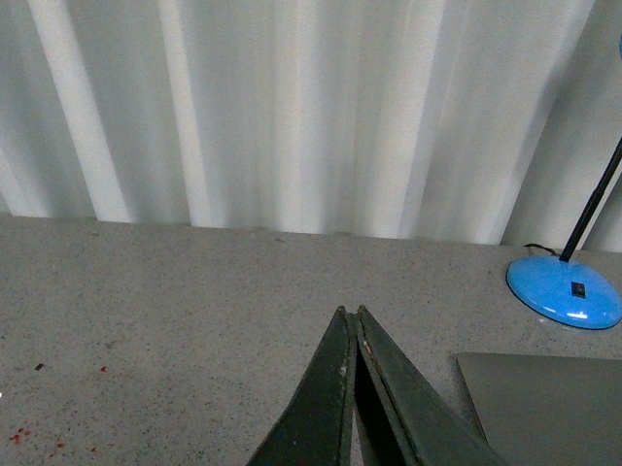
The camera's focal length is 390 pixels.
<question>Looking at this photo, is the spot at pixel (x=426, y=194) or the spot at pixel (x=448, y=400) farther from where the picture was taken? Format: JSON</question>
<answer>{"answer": "spot at pixel (x=426, y=194)"}</answer>
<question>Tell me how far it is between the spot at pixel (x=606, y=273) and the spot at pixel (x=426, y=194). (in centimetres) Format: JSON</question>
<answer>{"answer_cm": 29.4}</answer>
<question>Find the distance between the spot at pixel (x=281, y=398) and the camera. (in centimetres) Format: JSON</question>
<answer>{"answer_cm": 36.4}</answer>
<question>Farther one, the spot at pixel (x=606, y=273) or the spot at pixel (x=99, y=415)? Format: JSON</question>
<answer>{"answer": "spot at pixel (x=606, y=273)"}</answer>
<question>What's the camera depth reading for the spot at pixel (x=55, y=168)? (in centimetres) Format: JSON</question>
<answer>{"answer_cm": 60.7}</answer>
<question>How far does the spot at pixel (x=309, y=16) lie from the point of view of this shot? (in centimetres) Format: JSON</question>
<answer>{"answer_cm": 45.2}</answer>
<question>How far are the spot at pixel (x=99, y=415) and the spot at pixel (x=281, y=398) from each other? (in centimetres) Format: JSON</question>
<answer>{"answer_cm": 16.1}</answer>
